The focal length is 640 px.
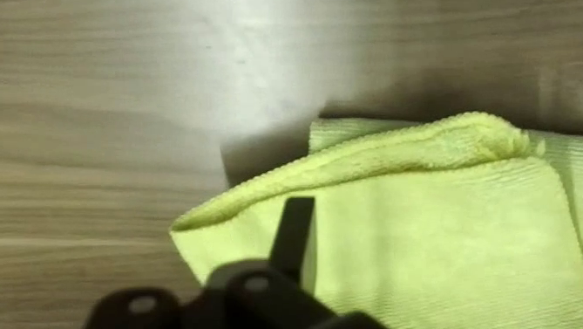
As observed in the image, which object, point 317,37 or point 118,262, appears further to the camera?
point 118,262

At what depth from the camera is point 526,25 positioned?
0.247 metres

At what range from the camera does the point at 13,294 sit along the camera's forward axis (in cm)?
36.0

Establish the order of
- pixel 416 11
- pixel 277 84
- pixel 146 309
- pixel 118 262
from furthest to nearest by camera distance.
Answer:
pixel 118 262 → pixel 277 84 → pixel 416 11 → pixel 146 309

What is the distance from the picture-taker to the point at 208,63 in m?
0.281

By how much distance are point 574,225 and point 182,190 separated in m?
0.178

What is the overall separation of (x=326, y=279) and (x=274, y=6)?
0.121m

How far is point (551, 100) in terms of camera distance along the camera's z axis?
25.8 cm

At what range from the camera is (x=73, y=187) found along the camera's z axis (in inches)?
12.70

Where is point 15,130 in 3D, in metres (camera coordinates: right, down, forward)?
(-0.127, -0.016, 0.314)

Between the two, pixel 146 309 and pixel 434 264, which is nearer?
pixel 146 309

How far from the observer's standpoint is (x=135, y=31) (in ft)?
0.920

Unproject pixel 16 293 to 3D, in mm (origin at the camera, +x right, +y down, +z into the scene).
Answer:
(-143, 67, 359)

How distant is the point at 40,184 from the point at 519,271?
227 millimetres

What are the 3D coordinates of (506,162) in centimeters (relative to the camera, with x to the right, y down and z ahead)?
(8.3, -0.1, 23.8)

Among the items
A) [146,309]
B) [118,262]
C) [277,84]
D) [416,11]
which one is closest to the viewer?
[146,309]

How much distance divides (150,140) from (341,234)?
99 millimetres

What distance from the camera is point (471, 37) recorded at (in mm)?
253

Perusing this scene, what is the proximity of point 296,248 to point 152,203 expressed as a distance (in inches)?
7.82

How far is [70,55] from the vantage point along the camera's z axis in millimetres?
292

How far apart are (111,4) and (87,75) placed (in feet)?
0.117

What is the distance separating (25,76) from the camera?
0.986 ft
